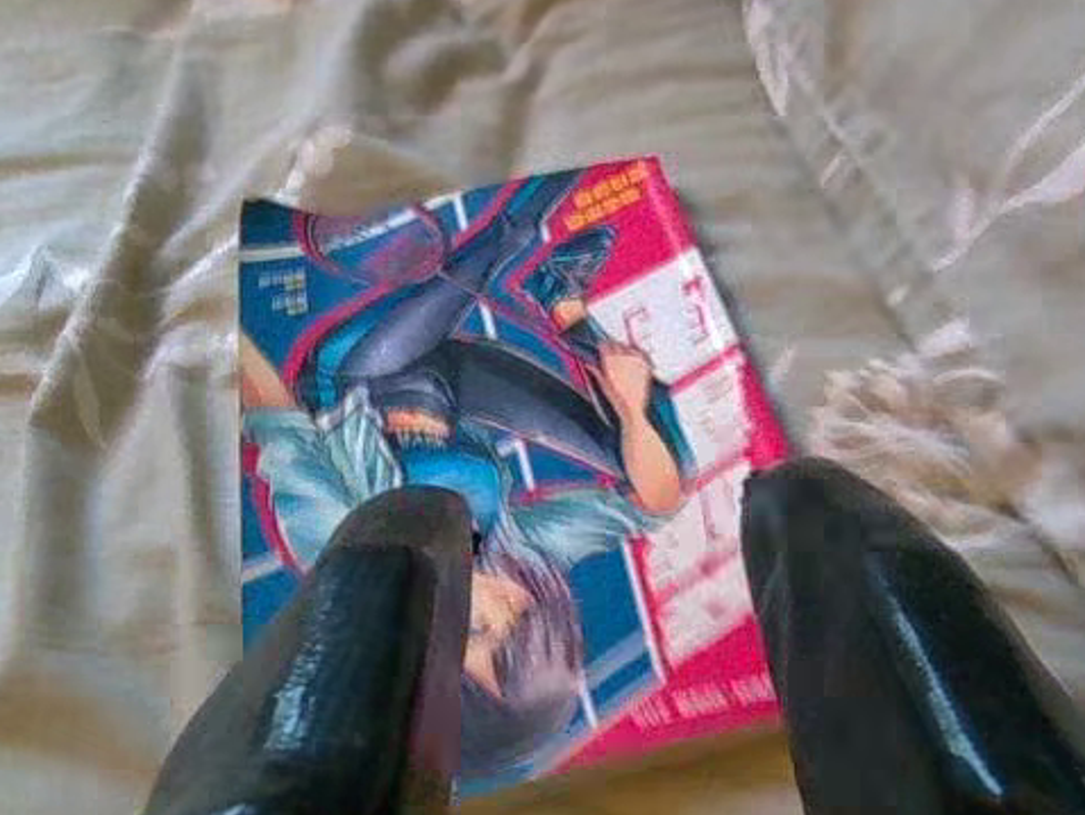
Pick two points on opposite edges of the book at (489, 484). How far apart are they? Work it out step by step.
Real size ≈ 14.7 cm
Edge pixels: (240, 511), (786, 452)
Size in the image = √((786 - 240)² + (511 - 452)²) = 549 px
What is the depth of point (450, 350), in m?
0.28
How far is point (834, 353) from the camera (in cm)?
27.3
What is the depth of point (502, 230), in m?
0.31
